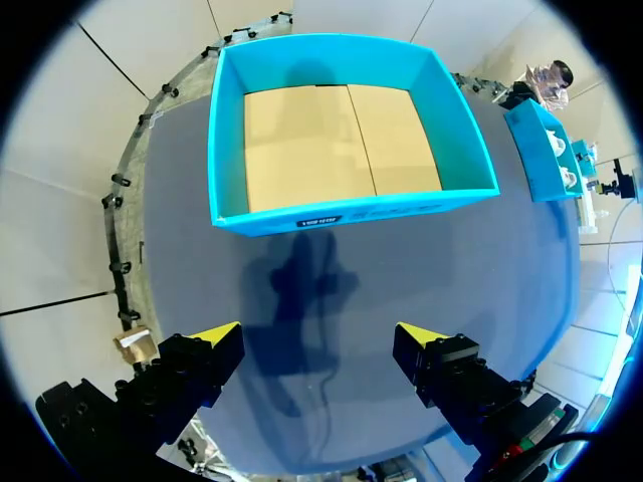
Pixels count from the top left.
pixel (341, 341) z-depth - 33.6 cm.
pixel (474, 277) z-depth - 35.9 cm.
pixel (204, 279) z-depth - 32.3 cm.
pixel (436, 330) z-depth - 34.9 cm.
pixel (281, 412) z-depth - 32.3 cm.
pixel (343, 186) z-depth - 34.1 cm.
